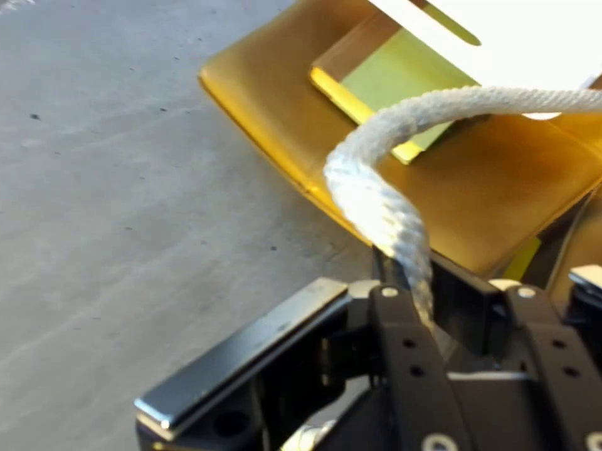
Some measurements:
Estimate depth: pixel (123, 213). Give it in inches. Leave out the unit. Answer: 21.5
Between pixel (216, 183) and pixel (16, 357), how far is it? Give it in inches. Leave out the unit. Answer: 11.3
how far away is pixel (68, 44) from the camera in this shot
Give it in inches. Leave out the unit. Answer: 24.7
